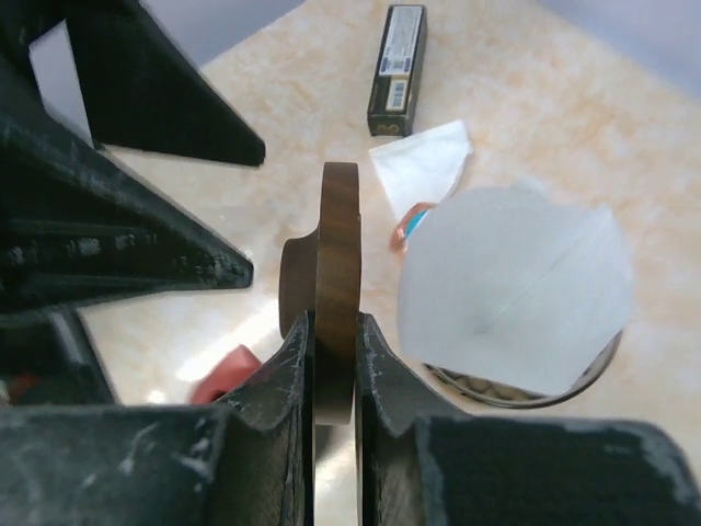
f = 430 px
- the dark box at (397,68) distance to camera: 51 cm.
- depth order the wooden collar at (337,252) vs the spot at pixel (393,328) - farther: The spot at pixel (393,328).
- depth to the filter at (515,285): 19 cm.
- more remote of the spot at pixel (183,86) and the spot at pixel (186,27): The spot at pixel (186,27).
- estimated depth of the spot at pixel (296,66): 60 cm.
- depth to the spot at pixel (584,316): 19 cm.
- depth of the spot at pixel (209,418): 3 cm.
